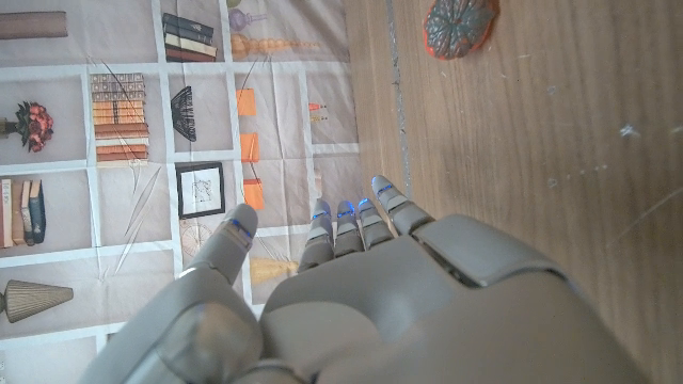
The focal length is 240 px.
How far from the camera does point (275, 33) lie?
54.0cm

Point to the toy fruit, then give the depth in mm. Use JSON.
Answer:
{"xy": [460, 25], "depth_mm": 152}

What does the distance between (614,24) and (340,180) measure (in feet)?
1.551

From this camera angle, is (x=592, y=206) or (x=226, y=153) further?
(x=226, y=153)

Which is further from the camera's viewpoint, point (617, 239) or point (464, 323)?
point (617, 239)

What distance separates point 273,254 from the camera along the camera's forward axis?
53.4 cm

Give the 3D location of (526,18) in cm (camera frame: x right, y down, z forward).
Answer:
(10.6, -9.1, 13.3)

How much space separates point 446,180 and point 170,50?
613 millimetres

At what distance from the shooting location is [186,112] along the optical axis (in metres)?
0.517

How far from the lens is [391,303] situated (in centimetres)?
6.0

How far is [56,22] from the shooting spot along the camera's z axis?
496mm

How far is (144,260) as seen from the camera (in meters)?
0.499

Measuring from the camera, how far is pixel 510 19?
0.469 feet

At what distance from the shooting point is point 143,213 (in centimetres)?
50.1

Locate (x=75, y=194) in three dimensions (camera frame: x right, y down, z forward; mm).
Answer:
(-533, -5, 489)

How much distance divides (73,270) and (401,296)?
702 millimetres

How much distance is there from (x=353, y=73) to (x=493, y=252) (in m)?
0.545

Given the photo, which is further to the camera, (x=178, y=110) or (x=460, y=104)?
(x=178, y=110)
